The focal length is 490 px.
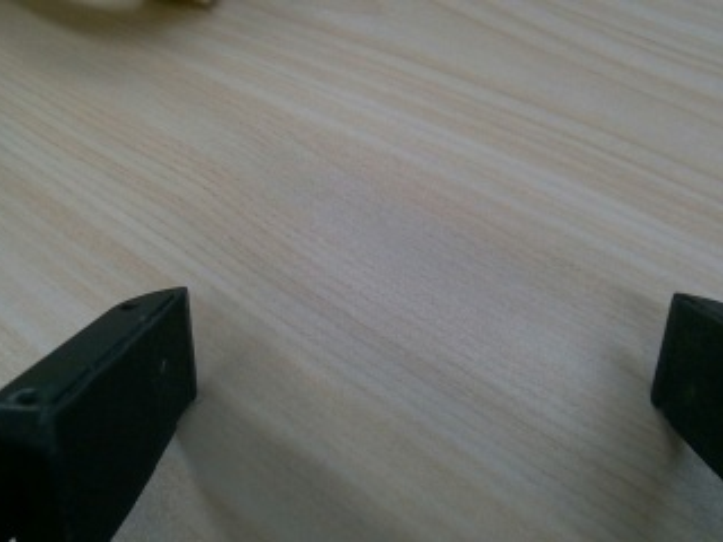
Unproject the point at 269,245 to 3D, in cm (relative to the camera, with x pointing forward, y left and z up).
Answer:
(11.5, 2.1, 0.6)

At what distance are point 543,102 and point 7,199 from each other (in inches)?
5.55

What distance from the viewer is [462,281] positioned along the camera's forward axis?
110mm

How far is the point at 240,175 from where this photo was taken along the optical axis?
0.124 m

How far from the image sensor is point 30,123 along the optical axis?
134mm

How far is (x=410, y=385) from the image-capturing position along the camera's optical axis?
10.0 centimetres

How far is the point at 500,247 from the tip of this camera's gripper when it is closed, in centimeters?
2.5

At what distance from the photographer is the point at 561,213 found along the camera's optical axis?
0.117 m

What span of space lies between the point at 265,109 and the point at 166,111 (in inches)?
1.07

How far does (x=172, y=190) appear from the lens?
123 millimetres

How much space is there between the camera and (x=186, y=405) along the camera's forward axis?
0.309 feet

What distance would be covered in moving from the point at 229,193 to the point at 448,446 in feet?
0.255

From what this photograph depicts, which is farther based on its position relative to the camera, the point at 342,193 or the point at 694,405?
the point at 342,193

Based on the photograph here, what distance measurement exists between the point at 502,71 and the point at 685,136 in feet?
0.169

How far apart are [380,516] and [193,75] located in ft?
0.406

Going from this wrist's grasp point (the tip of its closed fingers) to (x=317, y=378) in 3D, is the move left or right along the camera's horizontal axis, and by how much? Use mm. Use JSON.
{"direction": "left", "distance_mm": 21}

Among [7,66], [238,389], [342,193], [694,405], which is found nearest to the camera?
[694,405]

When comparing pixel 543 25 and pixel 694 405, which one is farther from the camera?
pixel 543 25

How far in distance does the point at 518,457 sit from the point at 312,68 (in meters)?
0.114

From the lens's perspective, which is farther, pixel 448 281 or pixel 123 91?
pixel 123 91

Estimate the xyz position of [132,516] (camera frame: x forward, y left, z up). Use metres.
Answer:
(0.090, 0.042, -0.045)

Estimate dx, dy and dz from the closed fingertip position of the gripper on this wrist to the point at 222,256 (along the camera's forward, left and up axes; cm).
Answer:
(0.2, 4.4, 1.2)

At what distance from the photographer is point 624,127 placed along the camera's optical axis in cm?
12.9

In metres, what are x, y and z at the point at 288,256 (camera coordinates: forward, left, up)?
(0.114, 0.017, 0.003)

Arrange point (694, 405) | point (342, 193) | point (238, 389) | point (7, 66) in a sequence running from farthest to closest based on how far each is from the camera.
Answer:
point (7, 66) > point (342, 193) > point (238, 389) > point (694, 405)

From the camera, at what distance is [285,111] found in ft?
0.438

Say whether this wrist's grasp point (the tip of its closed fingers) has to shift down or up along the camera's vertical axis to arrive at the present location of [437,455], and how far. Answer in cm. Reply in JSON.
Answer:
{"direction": "down", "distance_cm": 2.7}
